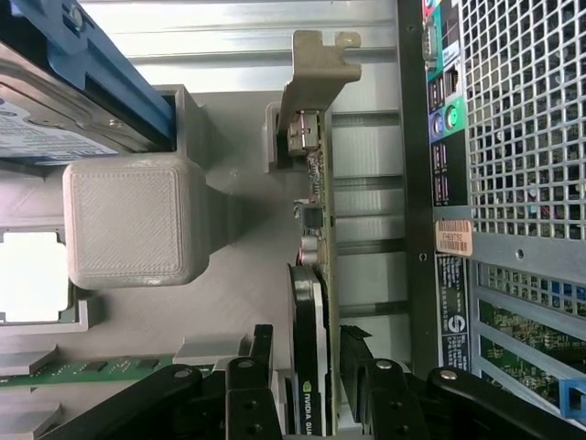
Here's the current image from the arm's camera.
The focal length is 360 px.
**How far is the green circuit board at [327, 276] from the black cooler at [304, 368] (cm)?**
3.8cm

**Would you say the green circuit board at [327, 276] lies more than 30cm from where the camera is? Yes or no?**
no

**Quick one: the spot at [197, 249] or the black cooler at [304, 368], which is farther out from the camera?**
the black cooler at [304, 368]

**How much distance separates the camera from the silver metal bracket at [316, 77] (cm)?**
9.9cm

**Which has more distance from the camera: the spot at [324, 303] or the spot at [119, 29]?**
the spot at [119, 29]

**Need depth of the spot at [286, 126] from the camera. I need it in cm.**
16.1cm

